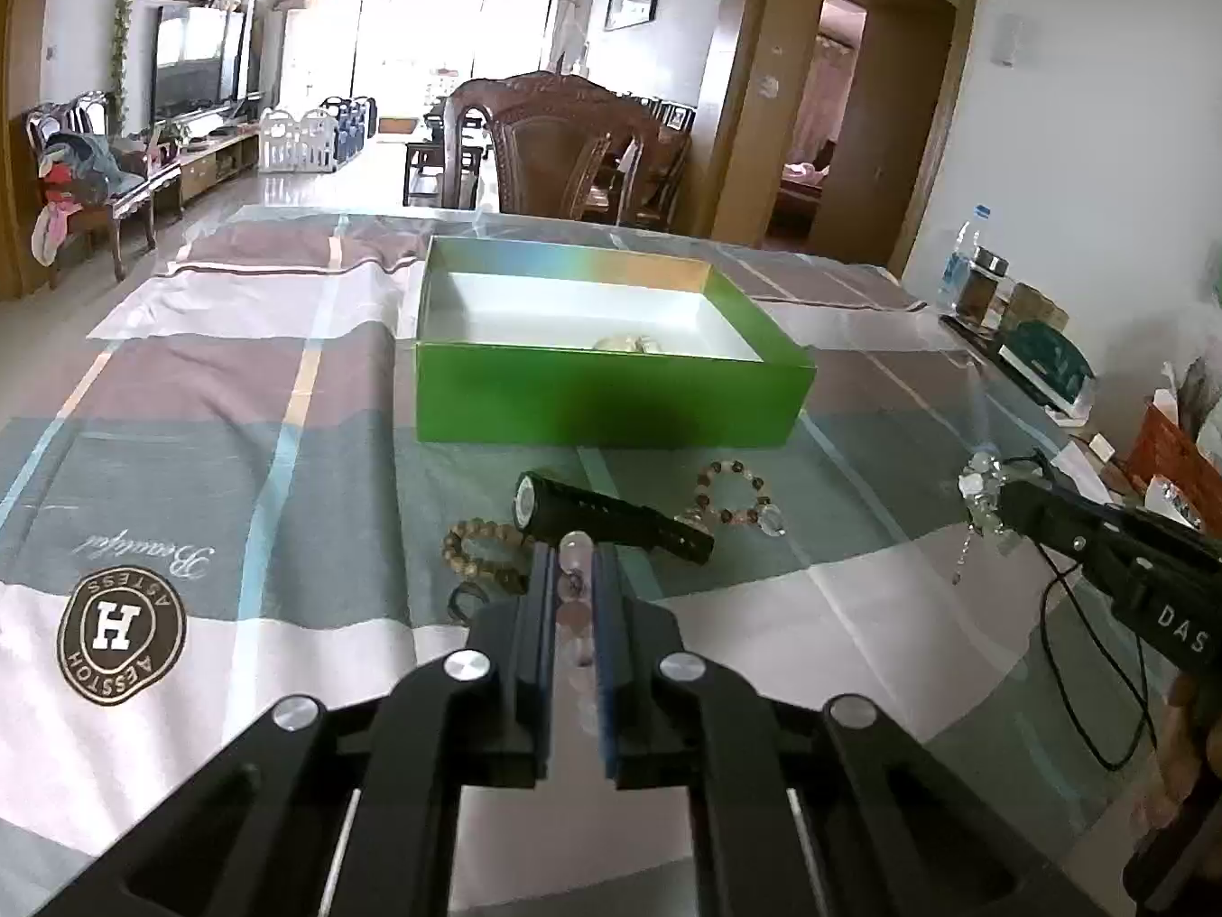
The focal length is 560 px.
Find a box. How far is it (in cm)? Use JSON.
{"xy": [512, 316], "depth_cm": 50.6}
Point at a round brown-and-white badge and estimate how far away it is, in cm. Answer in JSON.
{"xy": [120, 634], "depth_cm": 18.4}
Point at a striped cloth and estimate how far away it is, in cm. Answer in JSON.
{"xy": [226, 438], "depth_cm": 31.0}
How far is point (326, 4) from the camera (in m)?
4.06
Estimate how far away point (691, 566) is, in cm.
29.8
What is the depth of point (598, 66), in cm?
435.0
